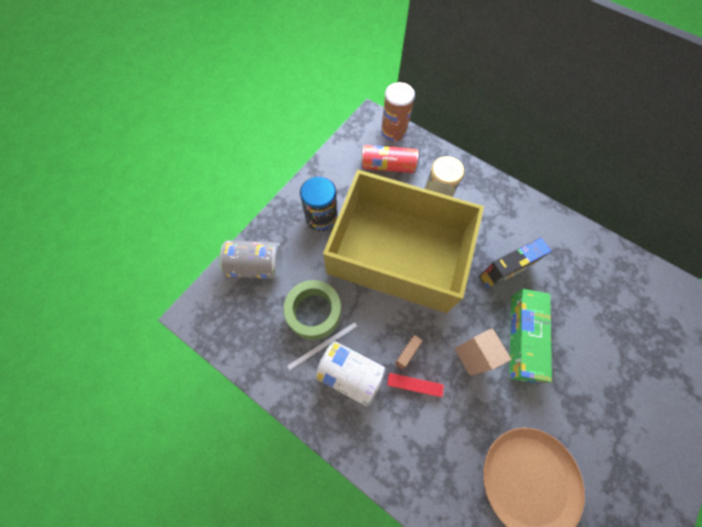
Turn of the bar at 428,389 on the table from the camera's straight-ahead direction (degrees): 79
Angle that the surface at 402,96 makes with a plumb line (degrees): 89
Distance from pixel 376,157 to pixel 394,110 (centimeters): 10.9
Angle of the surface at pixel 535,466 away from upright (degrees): 90
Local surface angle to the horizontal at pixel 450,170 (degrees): 0
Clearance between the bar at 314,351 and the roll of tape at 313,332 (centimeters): 0.7
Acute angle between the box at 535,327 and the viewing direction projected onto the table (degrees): 10
